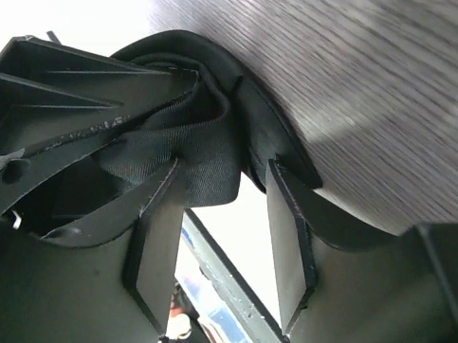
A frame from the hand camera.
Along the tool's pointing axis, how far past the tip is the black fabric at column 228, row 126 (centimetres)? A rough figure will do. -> About 1 cm.
